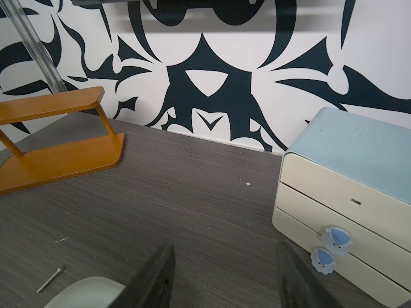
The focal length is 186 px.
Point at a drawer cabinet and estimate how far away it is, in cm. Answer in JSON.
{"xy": [375, 190], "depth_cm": 18.0}
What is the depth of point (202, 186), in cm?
39.8
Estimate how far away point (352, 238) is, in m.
0.22
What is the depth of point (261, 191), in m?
0.38
